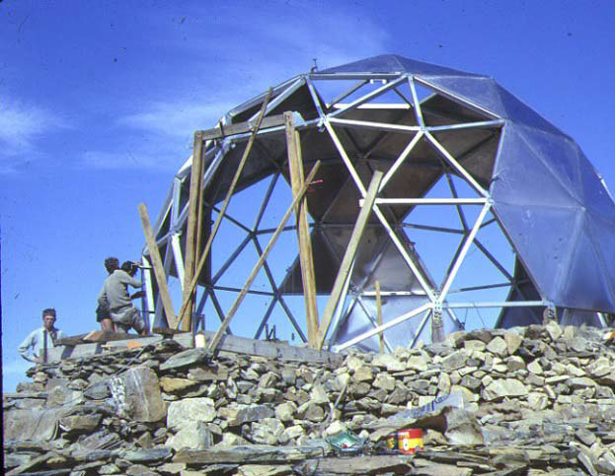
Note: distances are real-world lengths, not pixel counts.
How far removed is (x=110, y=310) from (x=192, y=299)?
4.27 ft

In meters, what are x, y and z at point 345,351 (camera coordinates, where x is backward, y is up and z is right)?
(-15.64, -2.02, 0.67)

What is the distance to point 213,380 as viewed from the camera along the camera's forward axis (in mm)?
11219

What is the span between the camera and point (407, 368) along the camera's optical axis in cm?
1273

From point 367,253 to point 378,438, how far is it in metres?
13.9

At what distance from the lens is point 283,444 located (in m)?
10.8

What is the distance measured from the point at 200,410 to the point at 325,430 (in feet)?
5.49

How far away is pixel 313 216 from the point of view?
78.1ft

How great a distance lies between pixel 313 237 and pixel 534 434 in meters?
13.8

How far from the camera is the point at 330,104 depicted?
19344 millimetres

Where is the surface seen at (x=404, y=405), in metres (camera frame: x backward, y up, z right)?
(-12.09, -2.31, 1.33)

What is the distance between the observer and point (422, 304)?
23078 millimetres

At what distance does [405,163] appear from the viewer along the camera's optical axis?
22422mm

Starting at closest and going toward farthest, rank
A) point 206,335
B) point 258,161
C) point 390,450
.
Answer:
point 390,450 → point 206,335 → point 258,161

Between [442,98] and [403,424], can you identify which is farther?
[442,98]

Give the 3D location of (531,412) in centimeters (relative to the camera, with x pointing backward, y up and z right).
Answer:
(-1197, -238, 305)

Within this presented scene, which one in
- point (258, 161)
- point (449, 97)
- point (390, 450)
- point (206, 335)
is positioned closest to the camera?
point (390, 450)

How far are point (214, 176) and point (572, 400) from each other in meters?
9.68

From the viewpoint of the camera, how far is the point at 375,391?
1216 centimetres

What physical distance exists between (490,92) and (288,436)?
10153mm

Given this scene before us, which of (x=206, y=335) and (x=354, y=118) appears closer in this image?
(x=206, y=335)

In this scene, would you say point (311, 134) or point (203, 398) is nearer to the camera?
point (203, 398)

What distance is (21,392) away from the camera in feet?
38.8
